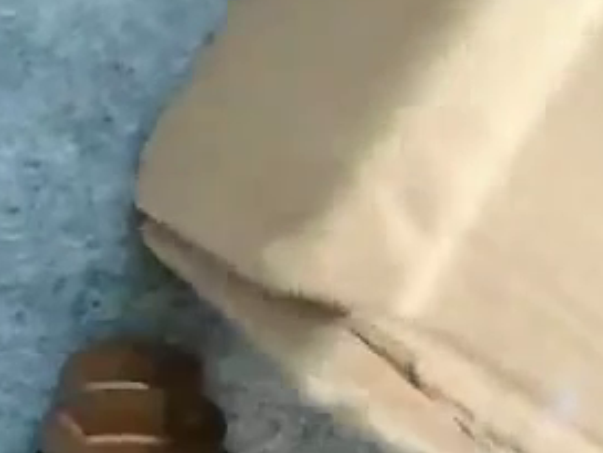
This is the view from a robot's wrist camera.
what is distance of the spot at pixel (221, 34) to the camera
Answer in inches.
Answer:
4.2 in
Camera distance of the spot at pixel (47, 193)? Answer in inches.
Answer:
4.2 in
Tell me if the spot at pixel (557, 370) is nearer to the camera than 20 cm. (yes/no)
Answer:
yes
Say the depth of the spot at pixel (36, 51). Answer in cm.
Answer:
10.5 cm
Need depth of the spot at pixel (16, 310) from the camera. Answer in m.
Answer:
0.108 m
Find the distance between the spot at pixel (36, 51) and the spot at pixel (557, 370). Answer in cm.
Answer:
7.1 cm
